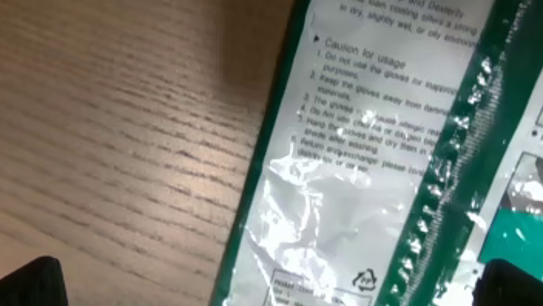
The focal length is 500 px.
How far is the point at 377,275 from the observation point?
16.8cm

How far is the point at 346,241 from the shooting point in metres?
0.166

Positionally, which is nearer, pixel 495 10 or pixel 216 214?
pixel 495 10

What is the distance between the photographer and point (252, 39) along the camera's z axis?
15.7 cm

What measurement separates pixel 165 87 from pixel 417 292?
0.107 m

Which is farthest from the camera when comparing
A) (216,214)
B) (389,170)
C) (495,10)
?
(216,214)

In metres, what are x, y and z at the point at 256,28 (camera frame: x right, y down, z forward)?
(-0.005, -0.039, 0.156)

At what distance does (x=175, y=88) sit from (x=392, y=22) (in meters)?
0.073

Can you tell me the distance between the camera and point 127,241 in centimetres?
18.5

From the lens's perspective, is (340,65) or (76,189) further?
(76,189)

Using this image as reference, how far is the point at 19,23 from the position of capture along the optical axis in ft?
0.534

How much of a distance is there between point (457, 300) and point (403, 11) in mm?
95

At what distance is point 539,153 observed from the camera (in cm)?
14.9

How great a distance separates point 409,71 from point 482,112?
0.97 inches

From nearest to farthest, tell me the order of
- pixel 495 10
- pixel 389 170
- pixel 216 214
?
pixel 495 10
pixel 389 170
pixel 216 214

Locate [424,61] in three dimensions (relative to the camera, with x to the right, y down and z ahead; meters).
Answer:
(0.045, -0.027, 0.145)

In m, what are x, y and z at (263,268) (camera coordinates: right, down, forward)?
(-0.003, 0.038, 0.173)

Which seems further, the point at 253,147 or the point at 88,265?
the point at 88,265

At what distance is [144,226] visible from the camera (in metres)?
0.182

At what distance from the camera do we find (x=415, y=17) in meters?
0.141

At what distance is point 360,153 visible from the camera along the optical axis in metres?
0.156

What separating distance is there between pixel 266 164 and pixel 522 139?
3.05 inches

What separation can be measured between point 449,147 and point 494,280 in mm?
69
